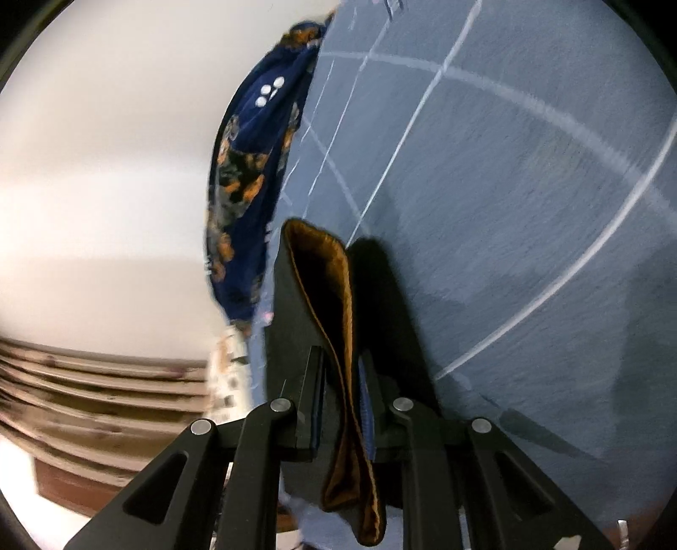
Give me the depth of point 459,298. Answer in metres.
About 0.106 m.
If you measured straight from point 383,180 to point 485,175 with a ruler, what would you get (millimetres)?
Around 82 mm.
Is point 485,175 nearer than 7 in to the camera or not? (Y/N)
Y.
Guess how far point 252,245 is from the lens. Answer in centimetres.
It's 54.1 cm away.
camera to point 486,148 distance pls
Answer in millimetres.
Roughly 89 mm from the viewpoint.
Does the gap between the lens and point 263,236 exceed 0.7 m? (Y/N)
N.
